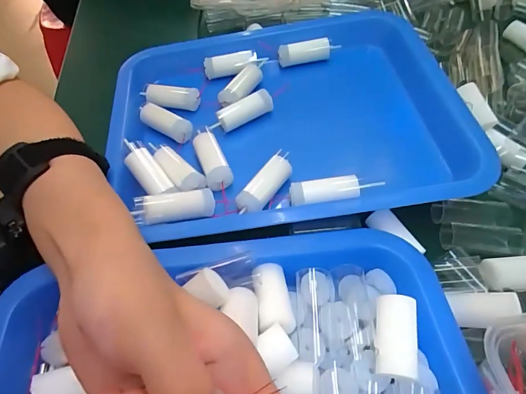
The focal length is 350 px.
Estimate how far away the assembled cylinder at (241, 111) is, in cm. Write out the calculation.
Endpoints: (209, 128), (271, 96)
Physical size: about 6.1 cm
Size in pixels = sqrt((271 - 209)^2 + (128 - 96)^2) = 70 px
Depth = focal length * physical size / size in pixels = 350 * 6.1 / 70 = 30.5 cm
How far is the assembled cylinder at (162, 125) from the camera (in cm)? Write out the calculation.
Endpoints: (140, 108), (191, 137)
Physical size: about 5.3 cm
Size in pixels = sqrt((191 - 140)^2 + (137 - 108)^2) = 59 px
Depth = focal length * physical size / size in pixels = 350 * 5.3 / 59 = 31.4 cm
